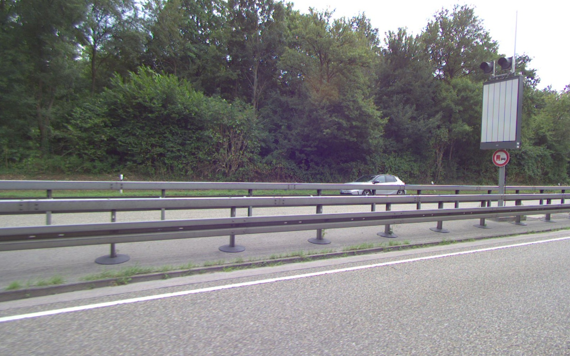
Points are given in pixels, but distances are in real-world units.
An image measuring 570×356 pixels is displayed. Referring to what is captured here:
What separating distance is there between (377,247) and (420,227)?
2.60 m

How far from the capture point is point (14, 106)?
20469 mm

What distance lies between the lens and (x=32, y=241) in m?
5.00

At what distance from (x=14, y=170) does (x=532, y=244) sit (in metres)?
23.6

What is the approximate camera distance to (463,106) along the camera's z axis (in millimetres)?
39078

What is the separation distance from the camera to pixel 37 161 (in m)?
20.5

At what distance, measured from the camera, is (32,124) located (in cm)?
2046

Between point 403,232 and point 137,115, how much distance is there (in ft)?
62.8

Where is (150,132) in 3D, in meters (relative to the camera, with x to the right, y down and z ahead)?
(-8.39, -2.75, 22.55)

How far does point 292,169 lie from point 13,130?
17.2 m

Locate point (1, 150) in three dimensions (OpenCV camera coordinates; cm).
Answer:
(-1505, -140, 1953)

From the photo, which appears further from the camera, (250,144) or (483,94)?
(250,144)

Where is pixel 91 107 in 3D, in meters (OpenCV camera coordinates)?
(-12.19, -4.30, 22.84)

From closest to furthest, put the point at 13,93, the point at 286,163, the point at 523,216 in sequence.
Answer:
the point at 523,216 → the point at 13,93 → the point at 286,163

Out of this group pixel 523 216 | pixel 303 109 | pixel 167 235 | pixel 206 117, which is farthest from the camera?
pixel 303 109

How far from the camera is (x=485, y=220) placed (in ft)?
39.1

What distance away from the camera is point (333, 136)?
26923 millimetres

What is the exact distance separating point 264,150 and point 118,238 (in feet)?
75.6

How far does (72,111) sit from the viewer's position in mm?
21862

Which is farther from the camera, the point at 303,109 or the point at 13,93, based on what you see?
the point at 303,109

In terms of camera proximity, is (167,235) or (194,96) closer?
(167,235)

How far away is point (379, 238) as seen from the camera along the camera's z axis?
790 cm

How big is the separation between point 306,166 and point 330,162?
205cm
